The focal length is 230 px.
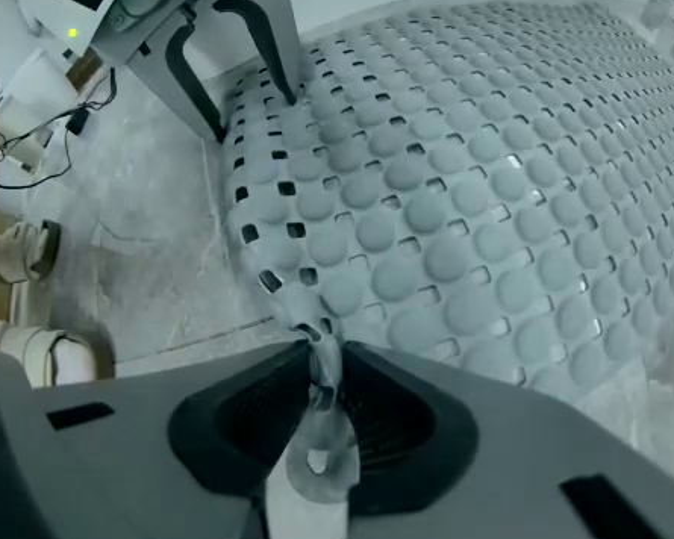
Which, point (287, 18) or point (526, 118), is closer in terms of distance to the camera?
point (287, 18)

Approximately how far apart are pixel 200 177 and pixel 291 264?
12.5 cm

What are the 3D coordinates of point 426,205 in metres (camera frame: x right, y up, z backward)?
(0.053, 0.037, -0.126)

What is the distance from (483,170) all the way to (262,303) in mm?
163

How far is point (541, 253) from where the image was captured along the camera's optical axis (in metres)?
0.11

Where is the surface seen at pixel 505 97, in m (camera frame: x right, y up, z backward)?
(0.133, 0.126, -0.122)

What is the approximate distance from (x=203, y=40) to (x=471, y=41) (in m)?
0.29

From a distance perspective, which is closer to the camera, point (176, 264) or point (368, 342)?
point (368, 342)

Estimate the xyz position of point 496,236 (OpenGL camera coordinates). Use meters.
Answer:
(0.094, 0.016, -0.119)

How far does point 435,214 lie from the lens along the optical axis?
0.410 ft

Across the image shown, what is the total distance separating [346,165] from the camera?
136mm

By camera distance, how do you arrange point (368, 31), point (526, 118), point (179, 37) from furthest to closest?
1. point (368, 31)
2. point (526, 118)
3. point (179, 37)

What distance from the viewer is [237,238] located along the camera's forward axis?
0.14 m

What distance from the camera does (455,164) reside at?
0.410 ft

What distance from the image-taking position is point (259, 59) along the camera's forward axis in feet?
0.60

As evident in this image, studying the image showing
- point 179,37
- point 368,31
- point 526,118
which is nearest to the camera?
point 179,37

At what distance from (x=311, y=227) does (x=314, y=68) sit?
0.503 feet

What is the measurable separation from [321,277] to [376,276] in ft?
0.10

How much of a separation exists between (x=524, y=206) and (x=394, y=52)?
0.17 metres

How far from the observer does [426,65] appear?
13.4cm

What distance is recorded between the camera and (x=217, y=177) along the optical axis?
0.17m

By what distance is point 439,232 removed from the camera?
124mm

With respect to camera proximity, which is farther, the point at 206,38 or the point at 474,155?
the point at 206,38
